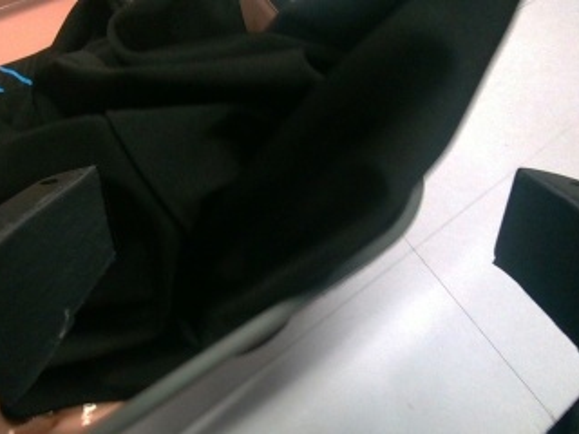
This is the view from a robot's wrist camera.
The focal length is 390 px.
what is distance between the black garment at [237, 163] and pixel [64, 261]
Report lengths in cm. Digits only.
5.3
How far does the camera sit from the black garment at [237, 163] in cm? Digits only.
11.0
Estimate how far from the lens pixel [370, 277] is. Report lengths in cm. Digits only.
21.2
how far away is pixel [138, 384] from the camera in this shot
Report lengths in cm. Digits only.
14.6
